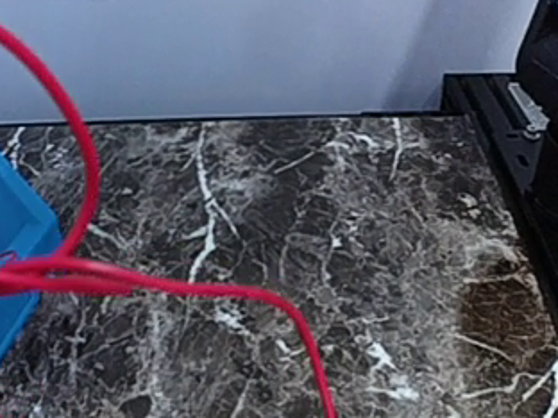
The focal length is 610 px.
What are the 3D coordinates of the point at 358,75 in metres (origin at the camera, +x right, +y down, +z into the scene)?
(0.080, -0.130, 0.595)

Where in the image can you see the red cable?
(47, 272)

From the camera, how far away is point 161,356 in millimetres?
338

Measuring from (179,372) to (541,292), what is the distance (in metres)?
0.227

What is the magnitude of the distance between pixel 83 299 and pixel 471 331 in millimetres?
237

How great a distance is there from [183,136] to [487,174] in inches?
9.97

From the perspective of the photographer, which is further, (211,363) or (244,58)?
(244,58)

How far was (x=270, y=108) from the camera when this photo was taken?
0.617 m

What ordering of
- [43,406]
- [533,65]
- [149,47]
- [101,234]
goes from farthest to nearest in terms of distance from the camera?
[149,47]
[101,234]
[533,65]
[43,406]

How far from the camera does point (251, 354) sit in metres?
0.340

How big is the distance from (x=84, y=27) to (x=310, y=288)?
352mm

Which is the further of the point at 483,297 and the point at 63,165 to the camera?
the point at 63,165

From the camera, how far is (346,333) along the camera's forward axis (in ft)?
1.150

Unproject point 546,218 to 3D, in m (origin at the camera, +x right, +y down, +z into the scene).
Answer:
(0.188, 0.010, 0.404)

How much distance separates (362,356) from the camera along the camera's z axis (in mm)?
338

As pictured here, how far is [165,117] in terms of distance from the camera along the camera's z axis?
0.621 metres

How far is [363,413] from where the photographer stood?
0.309 m

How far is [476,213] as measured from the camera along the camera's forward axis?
429mm
